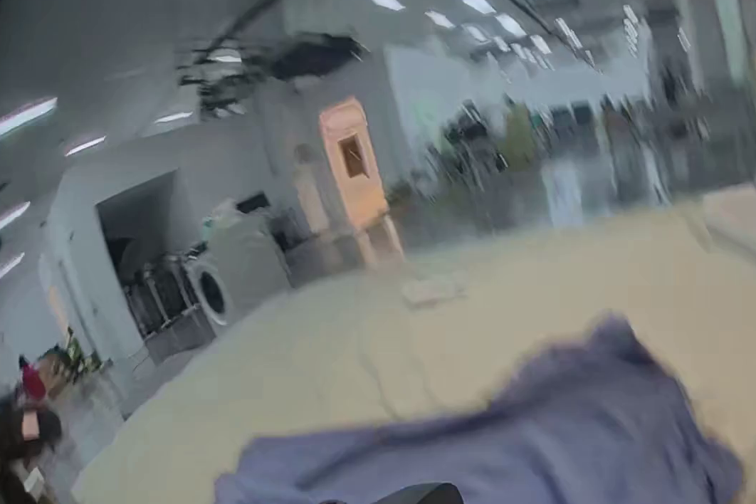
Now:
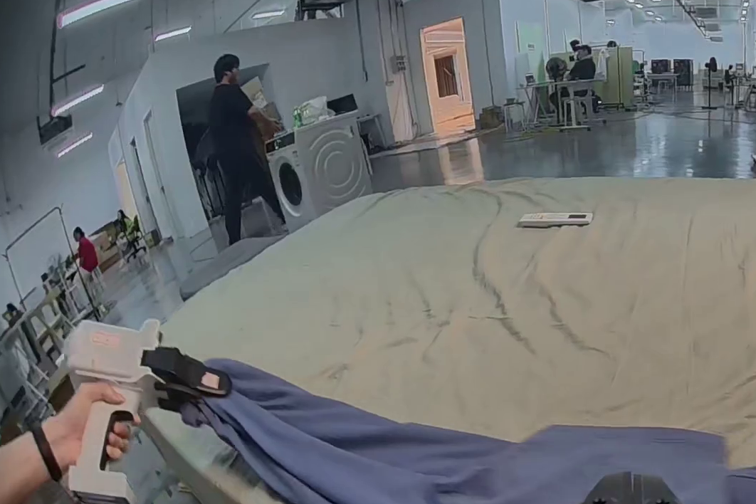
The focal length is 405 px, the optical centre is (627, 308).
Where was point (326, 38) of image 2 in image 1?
[230, 136]
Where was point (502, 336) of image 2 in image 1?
[380, 417]
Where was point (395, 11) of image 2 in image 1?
[293, 100]
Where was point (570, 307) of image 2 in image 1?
[440, 378]
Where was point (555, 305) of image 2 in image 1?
[427, 379]
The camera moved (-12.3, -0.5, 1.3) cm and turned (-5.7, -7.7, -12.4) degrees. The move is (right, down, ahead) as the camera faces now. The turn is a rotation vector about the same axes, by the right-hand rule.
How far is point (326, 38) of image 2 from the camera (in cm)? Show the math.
In image 1: (230, 136)
Lens distortion: too large to triangulate
Estimated depth ≈ 469.1 cm
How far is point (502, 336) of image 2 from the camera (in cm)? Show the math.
In image 1: (380, 417)
Lens distortion: too large to triangulate
Estimated depth ≈ 50.2 cm
